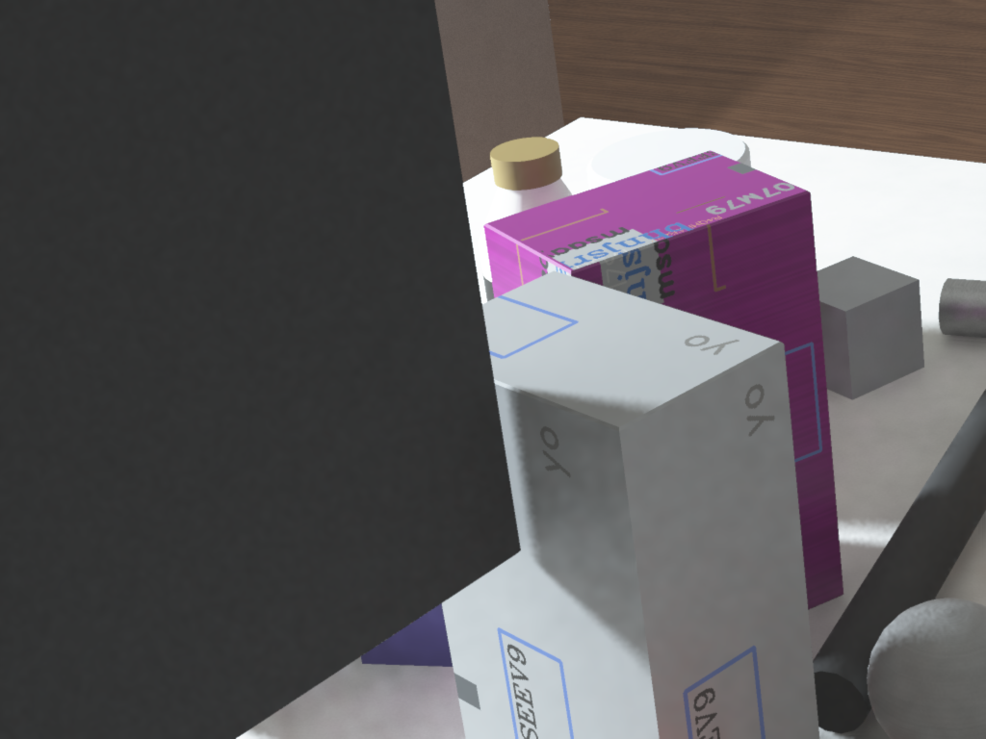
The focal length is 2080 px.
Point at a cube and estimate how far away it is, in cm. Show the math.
Location: (869, 325)
Edge pixels: (867, 261), (877, 388)
Apparent size = √((877 − 867)² + (388 − 261)²) = 127 px
True size ≈ 6.0 cm
Distance = focal length × true size / apparent size = 2080 × 6.0 / 127 = 98.3 cm
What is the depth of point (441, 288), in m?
0.578
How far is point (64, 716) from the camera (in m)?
0.513
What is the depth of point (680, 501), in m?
0.591
